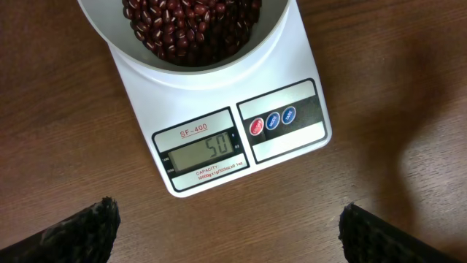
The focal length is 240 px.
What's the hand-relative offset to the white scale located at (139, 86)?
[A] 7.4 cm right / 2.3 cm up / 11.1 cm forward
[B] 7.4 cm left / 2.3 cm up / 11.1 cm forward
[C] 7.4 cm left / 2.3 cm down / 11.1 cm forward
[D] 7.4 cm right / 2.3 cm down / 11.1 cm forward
[B]

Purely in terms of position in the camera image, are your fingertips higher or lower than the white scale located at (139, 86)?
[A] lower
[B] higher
[A]

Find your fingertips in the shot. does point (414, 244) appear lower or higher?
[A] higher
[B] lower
[B]

